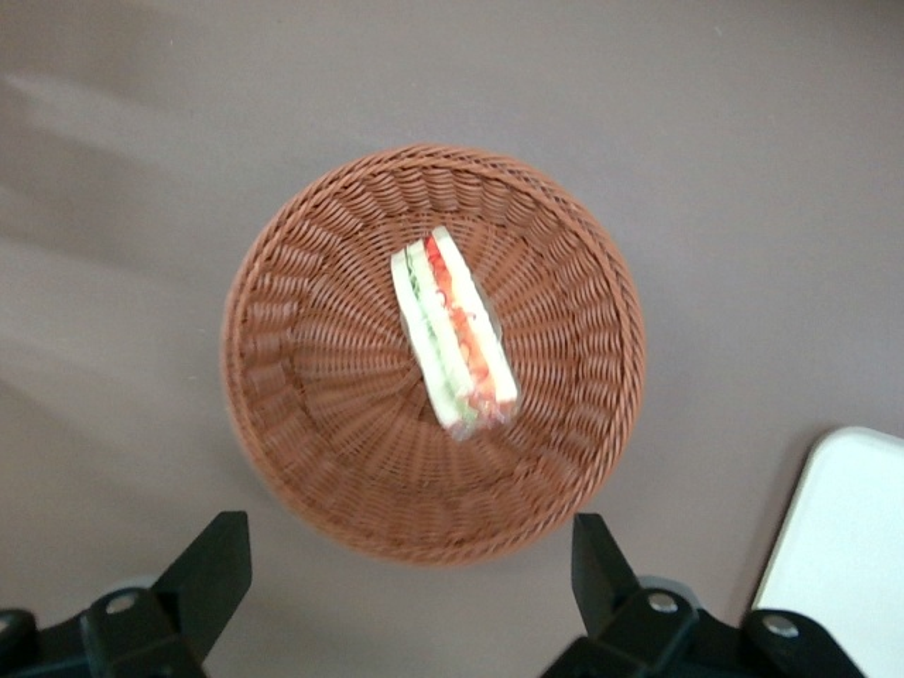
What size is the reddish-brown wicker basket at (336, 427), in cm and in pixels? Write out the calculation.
Real size ≈ 28.9 cm
Opposite edges: (223, 354), (643, 354)
Size in the image = 643 − 223 = 420 px
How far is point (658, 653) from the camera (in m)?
0.090
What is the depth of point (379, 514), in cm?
40.9
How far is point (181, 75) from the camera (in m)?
0.412
